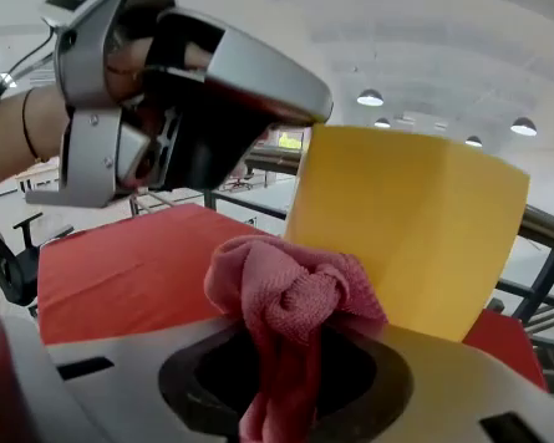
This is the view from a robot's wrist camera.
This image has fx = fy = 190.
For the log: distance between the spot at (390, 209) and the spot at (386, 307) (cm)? 4.8 cm
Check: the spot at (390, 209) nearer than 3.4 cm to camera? no
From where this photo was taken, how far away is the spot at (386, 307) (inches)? 3.1 in
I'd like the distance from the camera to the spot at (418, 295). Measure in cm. 7.5 cm
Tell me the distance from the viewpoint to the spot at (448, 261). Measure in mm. 69 mm
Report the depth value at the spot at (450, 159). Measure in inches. 2.6 in
